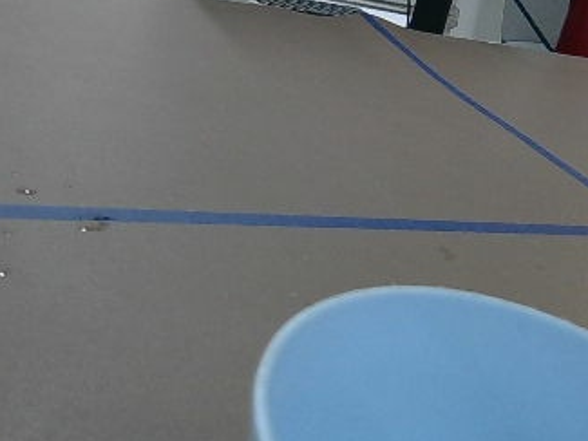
Query: Work out how far the point at [319, 438] is from the camera's viewpoint.
Result: about 0.176 metres
Query: How far is the point at [62, 335] from me, looking through this camera?
Result: about 0.253 metres
Query: What distance separates the point at [429, 112] from the camera?
Result: about 0.548 metres
